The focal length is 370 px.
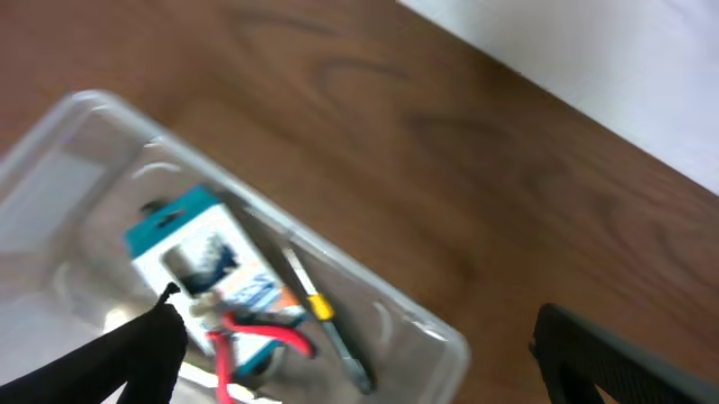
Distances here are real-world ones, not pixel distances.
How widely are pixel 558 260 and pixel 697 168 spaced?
0.187 m

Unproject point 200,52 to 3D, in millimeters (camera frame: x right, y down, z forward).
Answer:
(-144, -138, 336)

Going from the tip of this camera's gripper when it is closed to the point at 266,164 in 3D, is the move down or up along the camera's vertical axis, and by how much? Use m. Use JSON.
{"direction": "up", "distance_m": 0.068}

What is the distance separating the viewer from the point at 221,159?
13.08 inches

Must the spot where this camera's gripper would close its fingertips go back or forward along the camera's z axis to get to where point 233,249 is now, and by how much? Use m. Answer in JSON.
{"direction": "forward", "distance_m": 0.206}

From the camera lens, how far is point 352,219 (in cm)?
34.8

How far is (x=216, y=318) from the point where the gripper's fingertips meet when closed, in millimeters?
228

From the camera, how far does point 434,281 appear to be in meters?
0.357

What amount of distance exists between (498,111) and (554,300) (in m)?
0.205

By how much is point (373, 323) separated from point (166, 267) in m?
0.187

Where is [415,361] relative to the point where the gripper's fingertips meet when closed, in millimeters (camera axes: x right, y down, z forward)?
(57, 120, 254)

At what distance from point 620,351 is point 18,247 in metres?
0.364

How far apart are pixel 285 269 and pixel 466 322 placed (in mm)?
185

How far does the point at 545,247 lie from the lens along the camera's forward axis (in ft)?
1.242

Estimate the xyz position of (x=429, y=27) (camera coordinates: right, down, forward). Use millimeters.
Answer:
(75, -178, 373)

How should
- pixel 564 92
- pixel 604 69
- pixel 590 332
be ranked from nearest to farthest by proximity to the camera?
pixel 590 332 → pixel 604 69 → pixel 564 92

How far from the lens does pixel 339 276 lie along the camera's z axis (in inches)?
13.48

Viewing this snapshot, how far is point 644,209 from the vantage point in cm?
40.1

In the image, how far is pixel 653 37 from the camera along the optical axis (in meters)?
0.274

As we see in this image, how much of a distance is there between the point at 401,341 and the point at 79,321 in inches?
11.13

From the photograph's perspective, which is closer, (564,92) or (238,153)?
(238,153)

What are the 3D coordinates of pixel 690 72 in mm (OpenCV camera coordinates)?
(266, -102, 288)

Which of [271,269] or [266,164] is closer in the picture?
[271,269]

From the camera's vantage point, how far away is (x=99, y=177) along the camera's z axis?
1.022 ft

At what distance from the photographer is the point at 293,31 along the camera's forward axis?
35.0 cm

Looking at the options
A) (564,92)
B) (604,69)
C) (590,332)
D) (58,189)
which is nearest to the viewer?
(590,332)

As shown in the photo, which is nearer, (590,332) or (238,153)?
(590,332)
